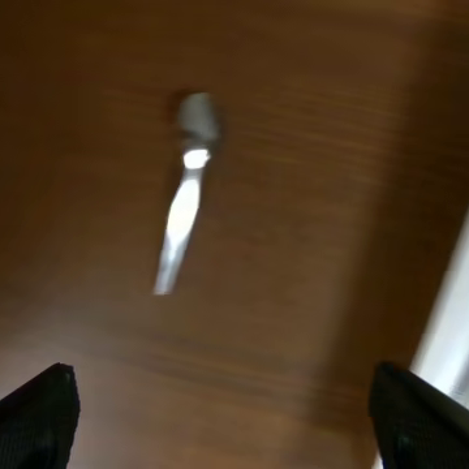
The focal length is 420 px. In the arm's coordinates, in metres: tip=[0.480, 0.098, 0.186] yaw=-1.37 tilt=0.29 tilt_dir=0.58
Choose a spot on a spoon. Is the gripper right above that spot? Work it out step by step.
Spoon: pixel (181, 196)
Going straight down, the gripper lands at: (259, 232)
Gap right in the image ≈ -0.052 m
Gap up in the image ≈ 0.024 m
Image right, in the arm's axes = (cos(yaw), sin(yaw)) = (cos(-1.37), sin(-1.37)) = (0.199, -0.980)
Image up, in the arm's axes = (-sin(yaw), cos(yaw)) = (0.980, 0.199)
Move = gap right × image right + gap up × image up = -0.052 × (0.199, -0.980) + 0.024 × (0.980, 0.199) = (0.013, 0.056) m
Target = tip + move = (0.480, 0.098) + (0.013, 0.056) = (0.493, 0.154) m
Distance to move = √(0.013² + 0.056²) = 0.057 m
Lined up (within 0.02 m)? 0.057 ≥ 0.02, so no
